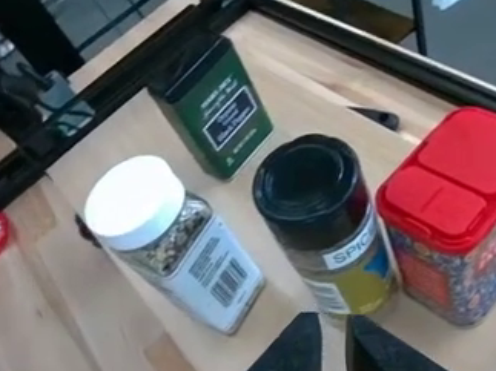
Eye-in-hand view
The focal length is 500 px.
If someone wants the gripper to touch the red-capped jar seen at <461, 215>, which way, left or right, should they move it in the camera's view? Format: JSON
=> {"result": "right"}
In a mirrored, selfie-style preview of this shot, which way from the black-capped jar seen at <321, 215> is the white-capped jar seen at <171, 239>: left or right? Format: JSON
=> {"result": "right"}
If the image is cropped to the columns between its left edge and the white-capped jar seen at <171, 239>'s center, is the red-capped jar seen at <461, 215>'s center inside the crop? Format: JSON
=> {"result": "no"}
